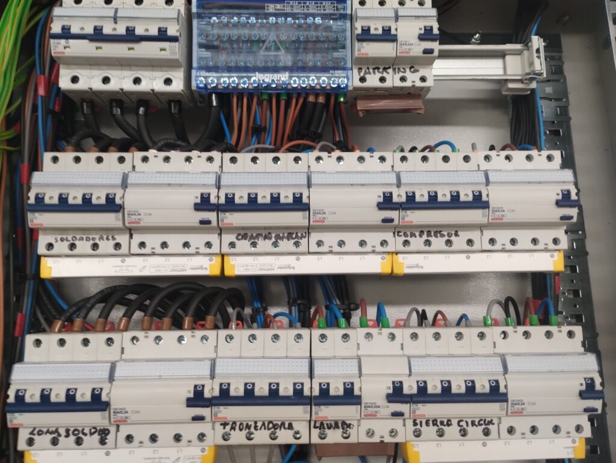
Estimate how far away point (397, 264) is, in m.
0.42
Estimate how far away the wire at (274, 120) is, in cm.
46.3
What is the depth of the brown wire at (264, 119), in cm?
46.3
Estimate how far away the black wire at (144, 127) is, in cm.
44.4
